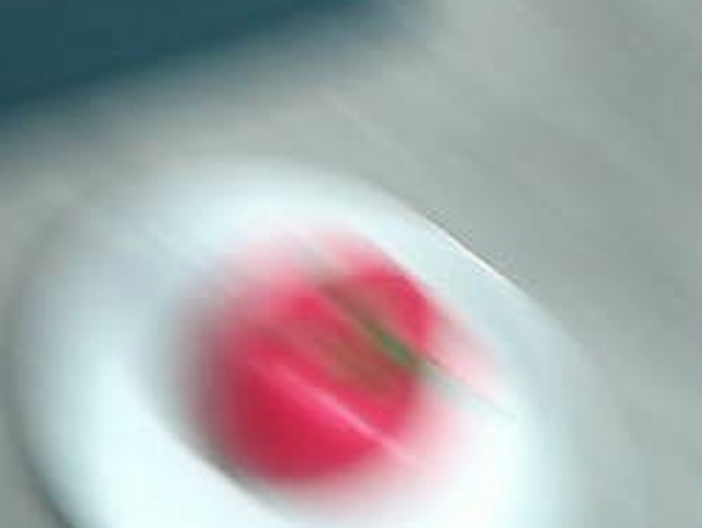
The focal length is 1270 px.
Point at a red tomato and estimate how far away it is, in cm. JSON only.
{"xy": [318, 352], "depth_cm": 37.4}
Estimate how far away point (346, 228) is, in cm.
45.9
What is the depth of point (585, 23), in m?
0.585
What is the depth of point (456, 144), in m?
0.516
